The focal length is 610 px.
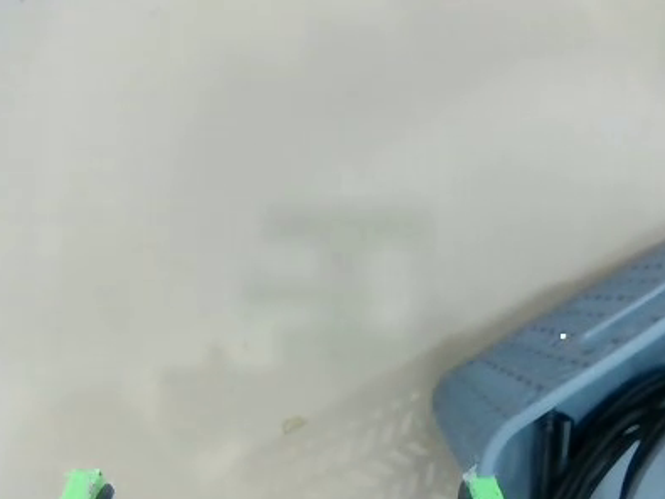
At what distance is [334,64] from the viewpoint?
12.23 inches

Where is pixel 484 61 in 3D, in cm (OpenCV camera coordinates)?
(8.0, -10.3, 31.4)

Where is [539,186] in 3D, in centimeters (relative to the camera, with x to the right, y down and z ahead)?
(11.0, -3.5, 31.4)

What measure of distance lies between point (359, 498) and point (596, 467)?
12.8cm

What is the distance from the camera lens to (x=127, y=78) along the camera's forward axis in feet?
1.003

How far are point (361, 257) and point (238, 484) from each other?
0.135m

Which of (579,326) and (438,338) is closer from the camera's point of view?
(579,326)

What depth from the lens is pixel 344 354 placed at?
0.307 metres

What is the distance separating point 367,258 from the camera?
0.309 meters

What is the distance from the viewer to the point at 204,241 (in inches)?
12.02

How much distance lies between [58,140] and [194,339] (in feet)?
0.426

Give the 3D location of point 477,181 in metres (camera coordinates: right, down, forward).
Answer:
(0.075, -0.036, 0.312)

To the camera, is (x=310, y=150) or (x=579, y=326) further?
(x=310, y=150)

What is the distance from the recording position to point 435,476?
1.006 feet

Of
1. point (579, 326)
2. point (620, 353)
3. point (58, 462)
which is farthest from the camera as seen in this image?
point (58, 462)

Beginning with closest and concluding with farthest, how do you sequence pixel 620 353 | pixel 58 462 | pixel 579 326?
pixel 620 353 < pixel 579 326 < pixel 58 462

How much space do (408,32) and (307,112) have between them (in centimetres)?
7.0

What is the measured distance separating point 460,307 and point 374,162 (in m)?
0.086

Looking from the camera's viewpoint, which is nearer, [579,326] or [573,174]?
[579,326]

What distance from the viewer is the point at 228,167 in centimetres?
30.7

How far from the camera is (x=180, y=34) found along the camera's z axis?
308mm

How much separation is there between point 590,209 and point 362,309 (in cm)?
13.6

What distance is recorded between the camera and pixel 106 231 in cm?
30.3
